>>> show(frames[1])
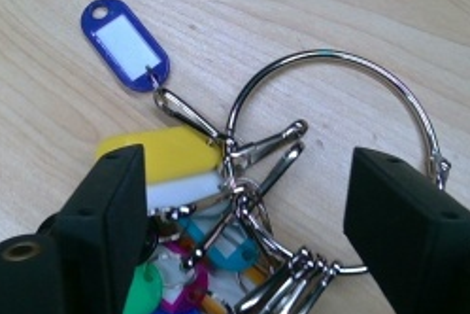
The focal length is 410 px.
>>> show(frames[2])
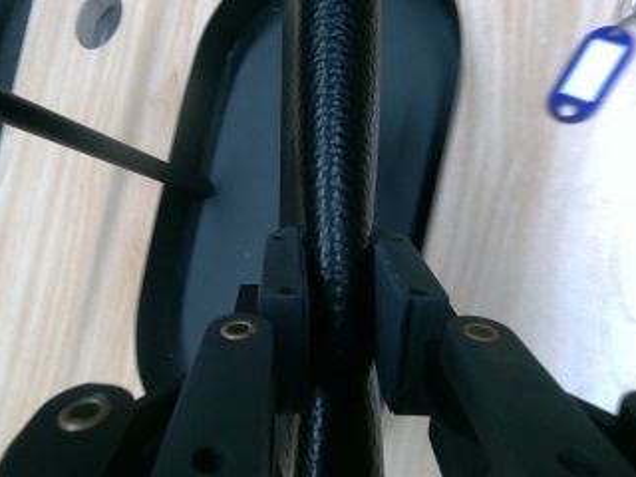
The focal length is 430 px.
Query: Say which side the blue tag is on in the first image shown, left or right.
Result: Left
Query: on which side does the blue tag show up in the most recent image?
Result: Right
